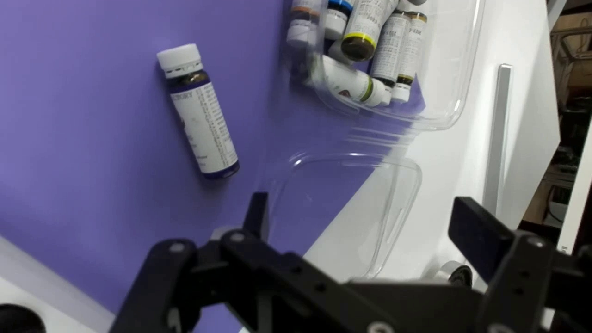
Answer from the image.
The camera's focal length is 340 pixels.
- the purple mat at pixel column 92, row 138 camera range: 18.0 cm
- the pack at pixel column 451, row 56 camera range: 39.5 cm
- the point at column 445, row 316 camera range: 8.5 cm
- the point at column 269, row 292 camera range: 9.2 cm
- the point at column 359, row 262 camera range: 35.2 cm
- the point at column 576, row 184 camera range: 44.3 cm
